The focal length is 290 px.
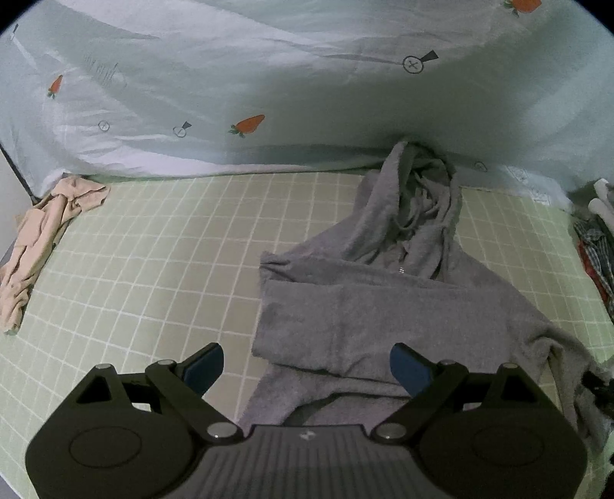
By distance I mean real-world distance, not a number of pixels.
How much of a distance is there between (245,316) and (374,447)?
0.274m

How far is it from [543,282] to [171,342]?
1.693 feet

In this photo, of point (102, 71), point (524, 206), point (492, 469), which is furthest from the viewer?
point (524, 206)

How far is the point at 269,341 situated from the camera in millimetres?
267

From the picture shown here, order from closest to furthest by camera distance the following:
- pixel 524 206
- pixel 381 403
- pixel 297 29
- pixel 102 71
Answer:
pixel 381 403
pixel 297 29
pixel 102 71
pixel 524 206

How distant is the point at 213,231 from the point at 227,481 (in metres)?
0.390

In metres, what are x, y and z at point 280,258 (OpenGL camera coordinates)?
(-0.024, 0.013, -0.315)

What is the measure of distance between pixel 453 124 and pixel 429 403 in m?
0.446

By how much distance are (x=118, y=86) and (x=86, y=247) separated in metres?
0.296

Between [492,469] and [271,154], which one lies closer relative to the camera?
[492,469]

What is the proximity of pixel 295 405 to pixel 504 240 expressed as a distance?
39.0 centimetres

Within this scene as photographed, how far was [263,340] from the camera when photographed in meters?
0.268

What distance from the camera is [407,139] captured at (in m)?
0.406

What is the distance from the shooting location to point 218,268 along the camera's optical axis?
35.8cm

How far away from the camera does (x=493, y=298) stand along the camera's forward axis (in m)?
0.298

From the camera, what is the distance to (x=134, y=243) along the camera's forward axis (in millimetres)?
395

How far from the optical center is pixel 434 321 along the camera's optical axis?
0.278 meters

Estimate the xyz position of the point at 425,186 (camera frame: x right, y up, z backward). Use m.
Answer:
(0.198, 0.135, -0.415)

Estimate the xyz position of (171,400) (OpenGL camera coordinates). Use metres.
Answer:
(-0.036, -0.036, -0.067)

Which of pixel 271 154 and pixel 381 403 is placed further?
pixel 271 154

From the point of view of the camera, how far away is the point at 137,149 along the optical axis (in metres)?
0.468

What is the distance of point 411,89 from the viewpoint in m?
0.316

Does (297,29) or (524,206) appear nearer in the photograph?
(297,29)
